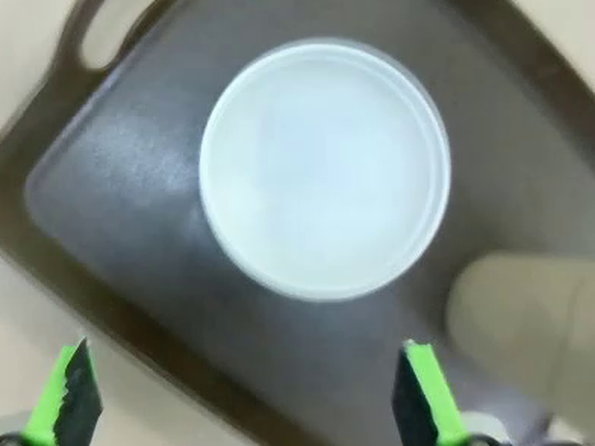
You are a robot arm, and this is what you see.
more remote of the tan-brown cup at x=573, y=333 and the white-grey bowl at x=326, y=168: the white-grey bowl
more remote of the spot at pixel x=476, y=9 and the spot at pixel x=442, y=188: the spot at pixel x=476, y=9
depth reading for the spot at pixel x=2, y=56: 25.1 cm
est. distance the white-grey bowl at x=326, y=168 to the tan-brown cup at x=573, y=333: 14.4 cm
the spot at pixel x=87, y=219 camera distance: 26.5 cm
